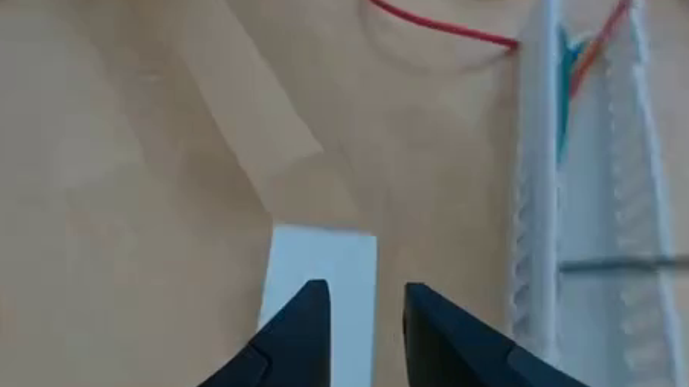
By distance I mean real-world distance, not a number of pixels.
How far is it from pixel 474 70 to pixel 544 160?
77mm

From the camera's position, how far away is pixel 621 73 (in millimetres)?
314

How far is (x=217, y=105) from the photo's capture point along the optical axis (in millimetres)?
275

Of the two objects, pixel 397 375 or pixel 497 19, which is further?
pixel 497 19

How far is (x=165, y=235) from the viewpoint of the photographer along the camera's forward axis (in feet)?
0.76

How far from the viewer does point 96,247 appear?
0.741ft

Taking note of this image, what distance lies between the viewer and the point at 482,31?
325 mm

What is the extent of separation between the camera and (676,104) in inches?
12.07

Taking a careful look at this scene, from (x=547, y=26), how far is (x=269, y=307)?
240 mm

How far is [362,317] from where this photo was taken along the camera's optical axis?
8.70 inches

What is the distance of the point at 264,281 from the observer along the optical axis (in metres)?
0.23

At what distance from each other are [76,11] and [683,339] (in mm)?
375

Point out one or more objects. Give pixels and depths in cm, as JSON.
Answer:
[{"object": "flat white cover", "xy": [349, 334], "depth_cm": 21.7}]

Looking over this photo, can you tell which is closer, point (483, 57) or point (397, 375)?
point (397, 375)

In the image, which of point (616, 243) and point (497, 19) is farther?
point (497, 19)

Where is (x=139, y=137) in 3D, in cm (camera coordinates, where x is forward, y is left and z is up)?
(26.0, 11.0, 3.0)

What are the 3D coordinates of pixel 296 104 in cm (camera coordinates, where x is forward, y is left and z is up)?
(28.1, 2.8, 5.0)

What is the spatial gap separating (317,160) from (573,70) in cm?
17.0
